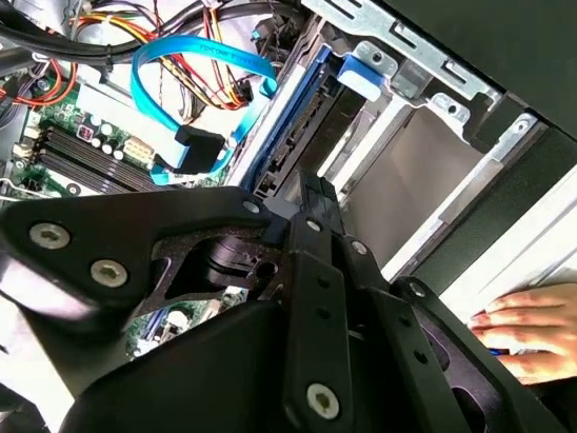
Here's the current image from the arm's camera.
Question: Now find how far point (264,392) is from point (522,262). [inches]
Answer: about 15.4 inches

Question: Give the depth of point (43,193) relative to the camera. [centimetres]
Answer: about 34.0 centimetres

